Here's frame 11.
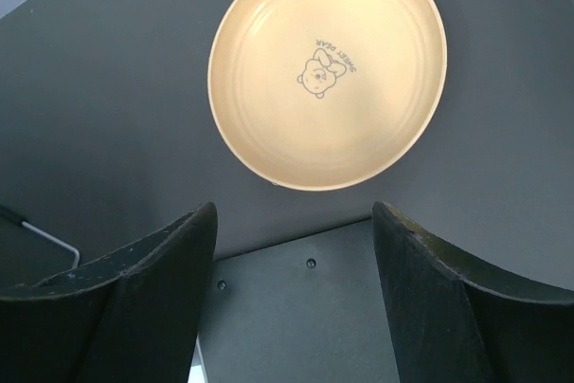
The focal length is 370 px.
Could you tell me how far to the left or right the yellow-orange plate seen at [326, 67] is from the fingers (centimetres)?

right by 2.5 cm

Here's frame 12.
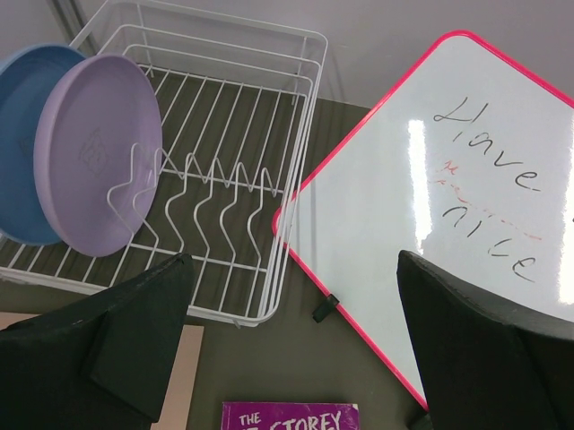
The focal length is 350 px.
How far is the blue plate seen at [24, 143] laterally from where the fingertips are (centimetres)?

left by 25.8 cm

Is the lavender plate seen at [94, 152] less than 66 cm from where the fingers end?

yes

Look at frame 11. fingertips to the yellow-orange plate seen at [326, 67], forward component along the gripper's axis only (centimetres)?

about 17.9 cm

